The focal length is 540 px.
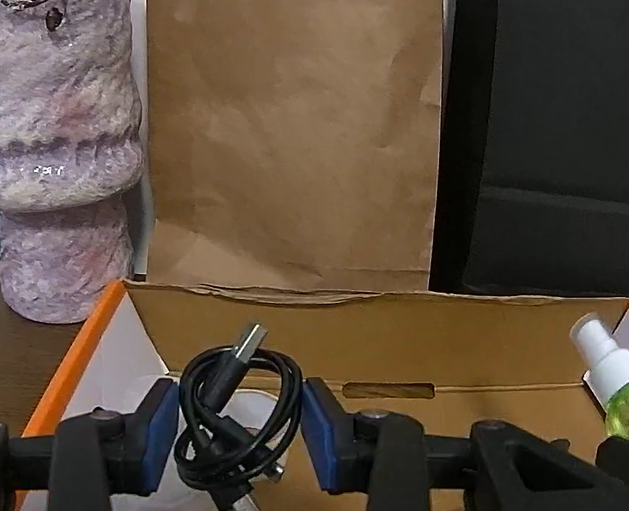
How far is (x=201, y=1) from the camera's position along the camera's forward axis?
1.085 feet

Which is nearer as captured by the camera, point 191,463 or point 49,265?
point 191,463

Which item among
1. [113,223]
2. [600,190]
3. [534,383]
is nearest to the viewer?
[600,190]

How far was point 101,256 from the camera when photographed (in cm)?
36.1

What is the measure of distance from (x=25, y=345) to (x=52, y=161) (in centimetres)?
13.2

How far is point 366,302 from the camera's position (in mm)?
302

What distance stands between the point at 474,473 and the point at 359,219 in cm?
26.9

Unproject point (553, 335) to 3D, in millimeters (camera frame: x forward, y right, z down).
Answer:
(318, 154, 50)

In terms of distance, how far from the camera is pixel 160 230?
15.40 inches

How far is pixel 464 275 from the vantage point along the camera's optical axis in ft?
1.086

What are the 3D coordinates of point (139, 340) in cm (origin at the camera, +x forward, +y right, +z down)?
(28.6, -9.6, 4.8)

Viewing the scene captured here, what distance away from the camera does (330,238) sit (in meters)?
0.361

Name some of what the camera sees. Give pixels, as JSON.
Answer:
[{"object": "coiled black USB cable", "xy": [234, 413]}]

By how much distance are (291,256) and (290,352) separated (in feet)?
0.259

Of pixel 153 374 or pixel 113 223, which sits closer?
pixel 153 374

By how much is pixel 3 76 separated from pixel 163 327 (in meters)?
0.181

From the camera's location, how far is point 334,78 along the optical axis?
0.332 meters

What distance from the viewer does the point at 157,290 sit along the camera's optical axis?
0.289 metres
